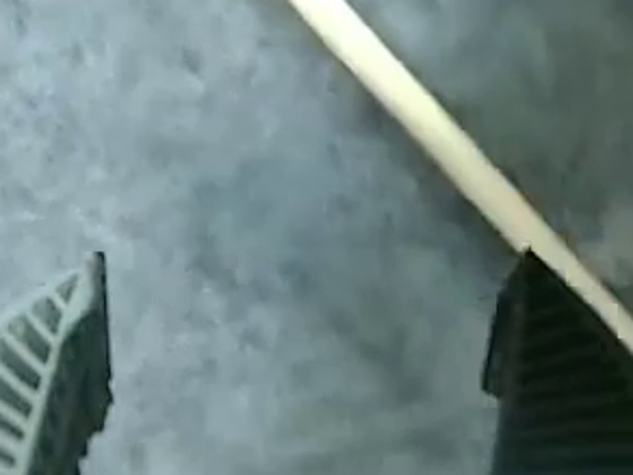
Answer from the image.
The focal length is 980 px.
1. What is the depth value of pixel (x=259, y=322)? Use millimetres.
152 mm.
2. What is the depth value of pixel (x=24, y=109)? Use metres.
0.135 m.
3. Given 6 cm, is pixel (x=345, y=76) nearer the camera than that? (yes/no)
No.
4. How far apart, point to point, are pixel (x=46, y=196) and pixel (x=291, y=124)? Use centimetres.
3.8 cm.
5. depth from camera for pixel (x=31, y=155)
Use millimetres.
138 mm.
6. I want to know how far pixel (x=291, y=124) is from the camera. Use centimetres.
13.9 cm.
